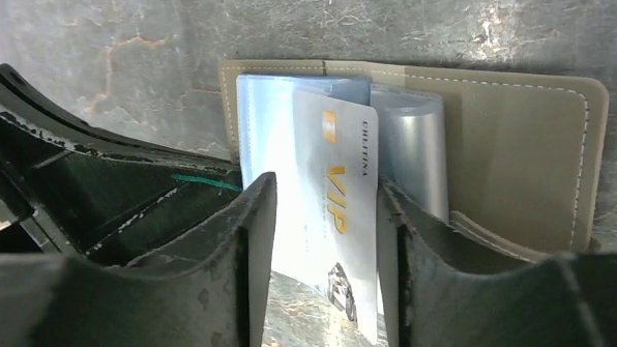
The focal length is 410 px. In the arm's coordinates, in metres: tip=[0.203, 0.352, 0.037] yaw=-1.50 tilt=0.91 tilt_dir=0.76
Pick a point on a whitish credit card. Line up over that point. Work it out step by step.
Whitish credit card: pixel (335, 186)
Where the gripper would land: (327, 182)
Error right in the picture ≈ 0.004 m
Error up in the picture ≈ -0.001 m
Picture right, in the arm's axes = (cos(yaw), sin(yaw)) = (cos(-1.50), sin(-1.50)) = (0.071, -0.997)
Picture up, in the arm's axes = (-sin(yaw), cos(yaw)) = (0.997, 0.071)
Move = error right × picture right + error up × picture up = 0.004 × (0.071, -0.997) + (-0.001) × (0.997, 0.071) = (-0.001, -0.004) m
New position = tip + move = (0.203, 0.352) + (-0.001, -0.004) = (0.202, 0.348) m
Length of the move = √((-0.001)² + (-0.004)²) = 0.004 m
Lined up already (within 0.02 m)? 0.004 < 0.02, so yes
